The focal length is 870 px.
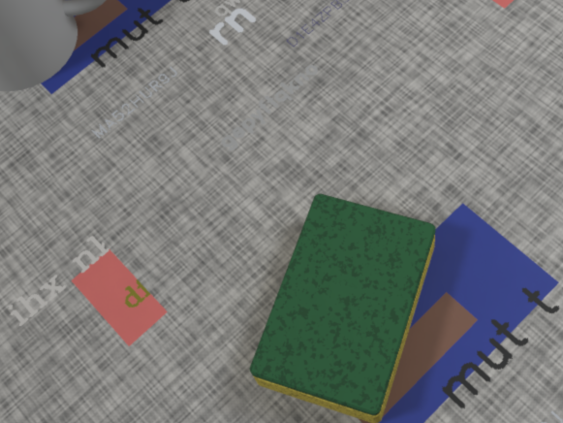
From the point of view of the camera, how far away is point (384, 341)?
0.420 m

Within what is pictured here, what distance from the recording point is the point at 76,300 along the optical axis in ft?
1.571

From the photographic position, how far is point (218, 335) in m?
0.459

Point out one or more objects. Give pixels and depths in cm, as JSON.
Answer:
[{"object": "mug", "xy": [11, 7], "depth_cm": 48.6}, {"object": "sponge", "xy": [345, 308], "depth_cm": 43.0}]

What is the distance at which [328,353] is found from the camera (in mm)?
421

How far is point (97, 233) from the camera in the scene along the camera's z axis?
0.494 metres

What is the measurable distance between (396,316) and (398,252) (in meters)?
0.033

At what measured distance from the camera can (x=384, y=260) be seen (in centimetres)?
43.8

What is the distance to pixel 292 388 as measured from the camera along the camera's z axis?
0.420 metres

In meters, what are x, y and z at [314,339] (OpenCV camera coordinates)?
(0.016, 0.062, 0.425)

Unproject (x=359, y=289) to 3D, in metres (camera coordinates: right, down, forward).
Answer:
(0.038, 0.039, 0.433)

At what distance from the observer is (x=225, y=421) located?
1.443ft

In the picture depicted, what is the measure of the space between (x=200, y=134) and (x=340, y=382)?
0.177 metres

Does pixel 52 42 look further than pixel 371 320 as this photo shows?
Yes

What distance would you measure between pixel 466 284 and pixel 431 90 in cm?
12.1

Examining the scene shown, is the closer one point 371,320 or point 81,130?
point 371,320

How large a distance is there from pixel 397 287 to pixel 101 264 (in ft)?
0.545
